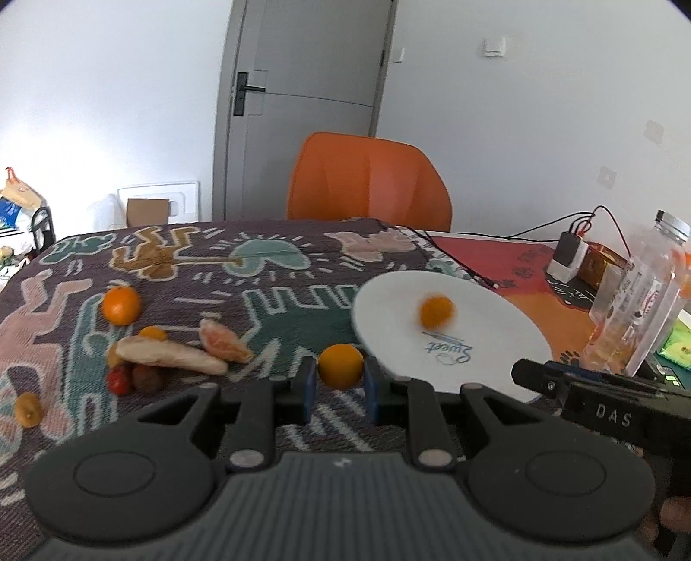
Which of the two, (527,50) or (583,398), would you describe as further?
(527,50)

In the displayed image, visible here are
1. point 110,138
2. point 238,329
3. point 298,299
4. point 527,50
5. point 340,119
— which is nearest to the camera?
point 238,329

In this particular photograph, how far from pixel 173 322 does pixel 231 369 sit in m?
0.087

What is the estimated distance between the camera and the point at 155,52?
1.046 metres

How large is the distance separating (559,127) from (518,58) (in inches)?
12.13

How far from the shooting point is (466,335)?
329 millimetres

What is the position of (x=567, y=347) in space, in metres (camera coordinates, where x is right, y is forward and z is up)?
(0.309, 0.357, -0.081)

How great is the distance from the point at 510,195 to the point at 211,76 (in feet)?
4.732

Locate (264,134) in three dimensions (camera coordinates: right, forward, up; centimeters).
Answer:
(-40.3, 149.8, 80.0)

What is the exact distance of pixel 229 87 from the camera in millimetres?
1295

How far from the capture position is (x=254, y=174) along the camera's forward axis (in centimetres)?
159.0

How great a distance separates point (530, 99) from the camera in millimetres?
767

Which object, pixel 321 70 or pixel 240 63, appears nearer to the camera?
pixel 240 63

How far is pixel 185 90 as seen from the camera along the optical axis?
1.222m

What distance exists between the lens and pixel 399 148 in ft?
2.850

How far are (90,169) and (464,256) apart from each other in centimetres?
175.7

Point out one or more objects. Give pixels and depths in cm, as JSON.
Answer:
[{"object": "tangerine", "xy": [121, 305], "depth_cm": 25.3}, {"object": "small round orange fruit", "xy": [340, 366], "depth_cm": 13.2}, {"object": "patterned woven cloth", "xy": [276, 310], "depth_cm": 32.2}]

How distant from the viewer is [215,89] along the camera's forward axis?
1279 millimetres
